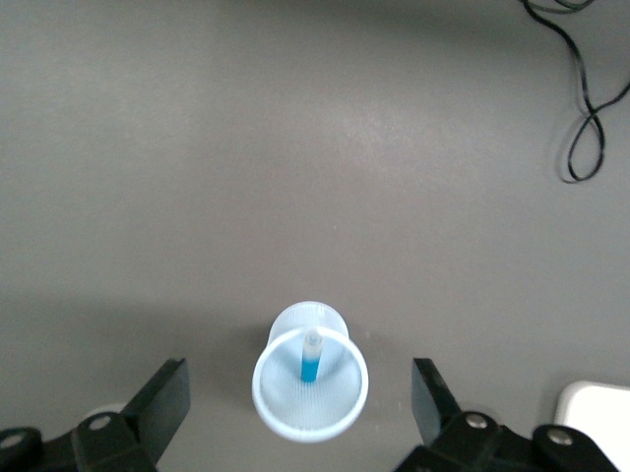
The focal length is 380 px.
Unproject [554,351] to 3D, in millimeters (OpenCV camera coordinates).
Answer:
(261, 126, 415)

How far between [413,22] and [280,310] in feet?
1.058

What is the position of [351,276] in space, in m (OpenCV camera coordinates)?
(0.035, 0.040, 0.391)

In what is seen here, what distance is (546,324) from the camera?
0.413m

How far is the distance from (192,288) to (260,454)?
0.616 feet

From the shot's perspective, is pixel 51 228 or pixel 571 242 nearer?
pixel 51 228

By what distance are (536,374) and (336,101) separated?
0.364 m

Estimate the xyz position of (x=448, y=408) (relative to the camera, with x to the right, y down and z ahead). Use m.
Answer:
(0.039, 0.052, 0.114)

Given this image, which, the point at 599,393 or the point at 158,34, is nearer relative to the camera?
the point at 158,34

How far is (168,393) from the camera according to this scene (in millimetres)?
134

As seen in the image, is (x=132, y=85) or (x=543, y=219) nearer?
(x=132, y=85)

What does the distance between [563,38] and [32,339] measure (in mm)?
620

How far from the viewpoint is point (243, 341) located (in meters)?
0.385

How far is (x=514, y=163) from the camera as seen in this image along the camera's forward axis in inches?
15.74

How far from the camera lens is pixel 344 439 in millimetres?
401

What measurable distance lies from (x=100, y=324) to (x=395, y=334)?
29.6cm

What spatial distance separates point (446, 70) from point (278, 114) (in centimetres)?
17.9

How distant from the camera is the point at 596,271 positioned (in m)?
0.414

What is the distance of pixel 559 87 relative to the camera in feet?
1.312

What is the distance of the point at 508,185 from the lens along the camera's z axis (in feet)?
1.314

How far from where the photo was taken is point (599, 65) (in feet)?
1.320
